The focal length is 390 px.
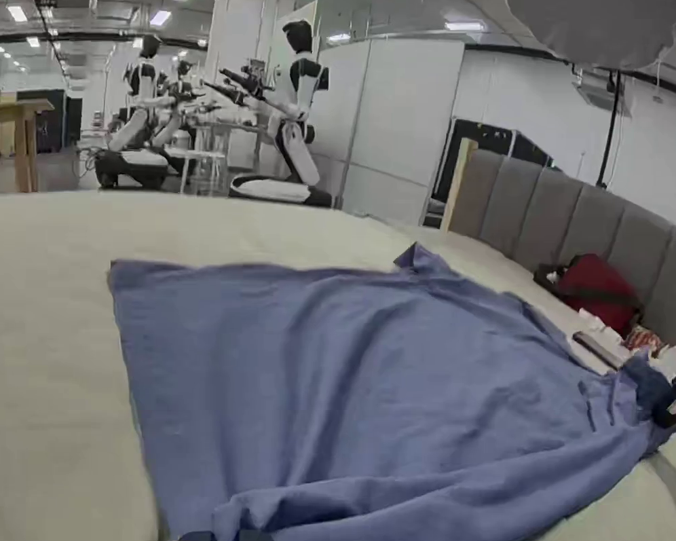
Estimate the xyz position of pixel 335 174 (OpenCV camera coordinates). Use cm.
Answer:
(0.9, -95.8, 385.5)

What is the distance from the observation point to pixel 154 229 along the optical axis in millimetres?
602

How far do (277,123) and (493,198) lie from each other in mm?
1736

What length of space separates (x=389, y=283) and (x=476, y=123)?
4.584 meters

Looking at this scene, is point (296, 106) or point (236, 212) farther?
point (296, 106)

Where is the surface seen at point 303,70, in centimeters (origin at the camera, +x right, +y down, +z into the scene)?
(-14.4, -132.6, 238.9)

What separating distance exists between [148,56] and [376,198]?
8.181 ft

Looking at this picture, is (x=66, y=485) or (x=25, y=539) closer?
(x=25, y=539)

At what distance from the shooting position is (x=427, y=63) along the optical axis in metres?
2.947

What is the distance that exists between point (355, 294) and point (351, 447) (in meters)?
0.251

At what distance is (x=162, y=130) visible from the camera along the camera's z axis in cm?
443.9

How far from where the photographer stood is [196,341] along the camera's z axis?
29.0 centimetres

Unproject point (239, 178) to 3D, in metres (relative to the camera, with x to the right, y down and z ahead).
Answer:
(-0.680, -0.691, 2.763)

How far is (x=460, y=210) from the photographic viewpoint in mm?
1482

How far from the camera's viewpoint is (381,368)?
32.7 cm

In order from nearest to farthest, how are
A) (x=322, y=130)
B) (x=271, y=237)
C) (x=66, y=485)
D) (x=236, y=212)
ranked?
1. (x=66, y=485)
2. (x=271, y=237)
3. (x=236, y=212)
4. (x=322, y=130)

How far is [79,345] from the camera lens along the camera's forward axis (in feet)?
0.806

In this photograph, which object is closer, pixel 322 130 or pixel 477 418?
pixel 477 418

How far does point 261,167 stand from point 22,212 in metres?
4.396

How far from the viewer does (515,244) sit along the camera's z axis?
1269 millimetres

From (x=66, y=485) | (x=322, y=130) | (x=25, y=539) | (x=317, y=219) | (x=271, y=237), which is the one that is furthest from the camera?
(x=322, y=130)

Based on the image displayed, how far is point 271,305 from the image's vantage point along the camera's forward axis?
0.379 m

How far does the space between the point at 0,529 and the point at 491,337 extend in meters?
0.510
